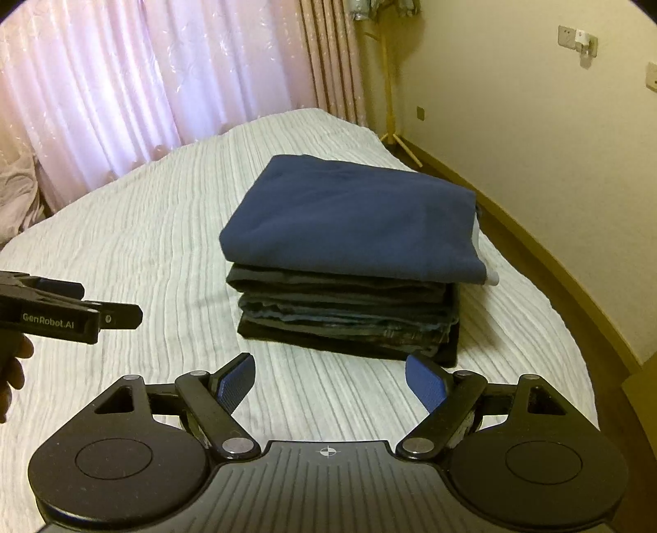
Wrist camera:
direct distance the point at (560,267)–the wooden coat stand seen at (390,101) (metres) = 1.34
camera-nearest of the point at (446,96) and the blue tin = not found
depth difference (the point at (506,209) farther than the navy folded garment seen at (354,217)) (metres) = 0.92
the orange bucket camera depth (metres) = orange bucket not visible
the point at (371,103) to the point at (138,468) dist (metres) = 1.96
